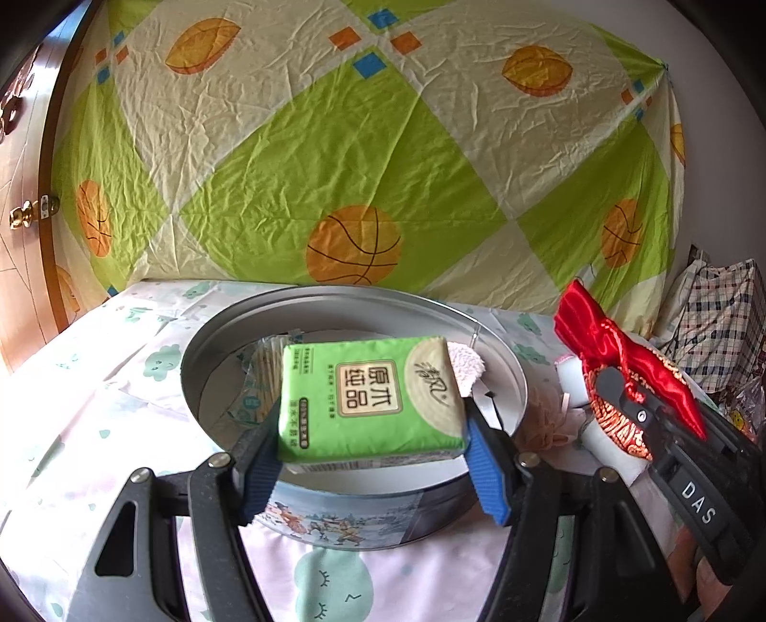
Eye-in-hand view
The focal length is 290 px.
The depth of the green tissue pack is 9.9 cm.
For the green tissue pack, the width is 6.5 cm.
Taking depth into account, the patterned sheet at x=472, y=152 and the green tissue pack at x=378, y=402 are 41.7 cm apart.
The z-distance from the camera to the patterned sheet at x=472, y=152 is 36.3 cm.
